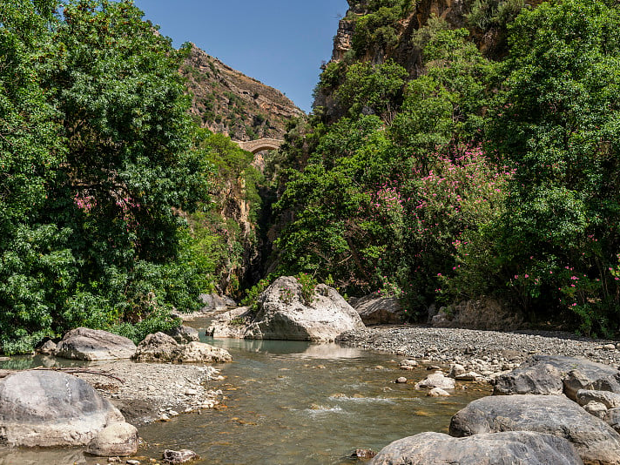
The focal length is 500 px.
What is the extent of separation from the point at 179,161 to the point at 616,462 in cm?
1320

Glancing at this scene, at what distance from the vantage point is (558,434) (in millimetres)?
5621

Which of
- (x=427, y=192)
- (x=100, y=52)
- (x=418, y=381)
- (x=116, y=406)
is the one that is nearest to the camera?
(x=116, y=406)

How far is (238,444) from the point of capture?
6296mm

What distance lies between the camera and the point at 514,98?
1793cm

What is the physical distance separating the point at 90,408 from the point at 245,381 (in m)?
4.52

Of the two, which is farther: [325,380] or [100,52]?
[100,52]

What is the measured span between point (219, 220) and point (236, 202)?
5114 mm

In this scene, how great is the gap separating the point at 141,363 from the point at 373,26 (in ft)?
126

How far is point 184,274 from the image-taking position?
1567 cm

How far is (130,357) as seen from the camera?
12578 millimetres

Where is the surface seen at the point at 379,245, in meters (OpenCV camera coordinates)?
(3.50, 0.63, 24.90)

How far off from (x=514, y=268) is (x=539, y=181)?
150 inches

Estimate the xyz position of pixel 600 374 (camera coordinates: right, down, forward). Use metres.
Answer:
(4.93, 2.40, 8.28)

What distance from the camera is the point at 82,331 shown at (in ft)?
41.1

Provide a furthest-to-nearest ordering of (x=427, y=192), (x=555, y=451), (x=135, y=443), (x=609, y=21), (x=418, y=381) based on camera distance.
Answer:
(x=427, y=192), (x=609, y=21), (x=418, y=381), (x=135, y=443), (x=555, y=451)

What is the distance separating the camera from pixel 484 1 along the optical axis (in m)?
33.1

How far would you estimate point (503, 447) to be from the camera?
4.28m

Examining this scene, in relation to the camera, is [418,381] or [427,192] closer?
[418,381]

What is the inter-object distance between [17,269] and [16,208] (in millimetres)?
1425

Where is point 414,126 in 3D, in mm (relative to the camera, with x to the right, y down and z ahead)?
(5497, -5538, 25800)

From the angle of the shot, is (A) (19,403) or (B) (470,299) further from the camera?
(B) (470,299)

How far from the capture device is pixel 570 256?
49.6 ft
